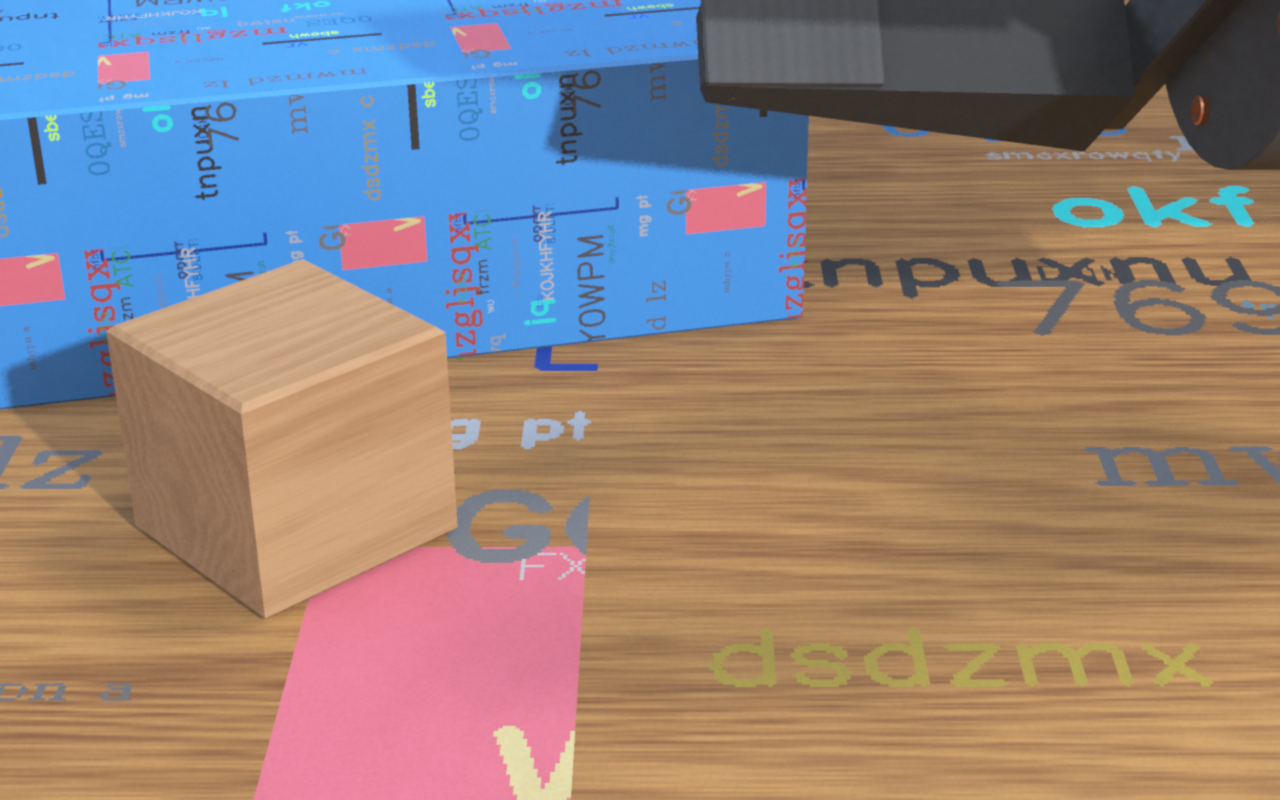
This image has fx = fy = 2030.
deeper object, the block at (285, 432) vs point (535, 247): point (535, 247)
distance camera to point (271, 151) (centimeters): 38.3
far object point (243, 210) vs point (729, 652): point (243, 210)
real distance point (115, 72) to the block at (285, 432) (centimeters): 10.7
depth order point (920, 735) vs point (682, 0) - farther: point (682, 0)
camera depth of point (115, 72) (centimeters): 38.9
